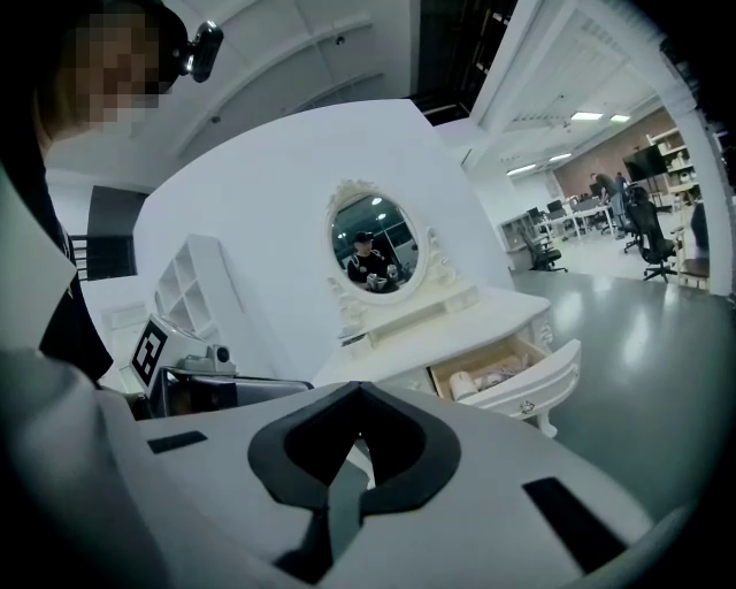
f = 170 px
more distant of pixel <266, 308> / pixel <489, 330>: pixel <266, 308>
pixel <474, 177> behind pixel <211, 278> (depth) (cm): 218.1
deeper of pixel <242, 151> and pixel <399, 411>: pixel <242, 151>
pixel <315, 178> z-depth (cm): 90.3
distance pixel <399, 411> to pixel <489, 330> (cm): 57.6
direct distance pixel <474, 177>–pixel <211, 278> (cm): 483.2
